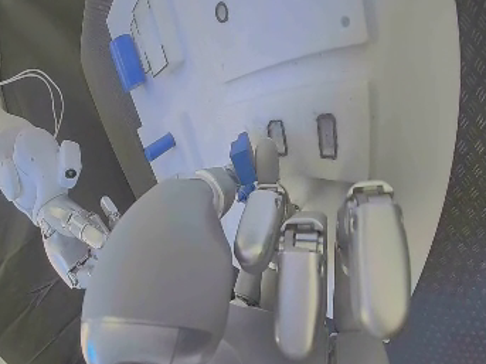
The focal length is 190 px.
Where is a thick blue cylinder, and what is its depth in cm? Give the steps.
Position in the image: (125, 64)
Edges: (118, 37), (136, 87)
Apparent size = √((136 − 118)² + (87 − 37)²) = 53 px
True size ≈ 6.1 cm
Distance from the camera = focal length × true size / apparent size = 190 × 6.1 / 53 = 21.9 cm
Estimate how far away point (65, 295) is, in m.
0.835
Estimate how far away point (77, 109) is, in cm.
77.0
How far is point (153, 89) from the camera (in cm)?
23.2
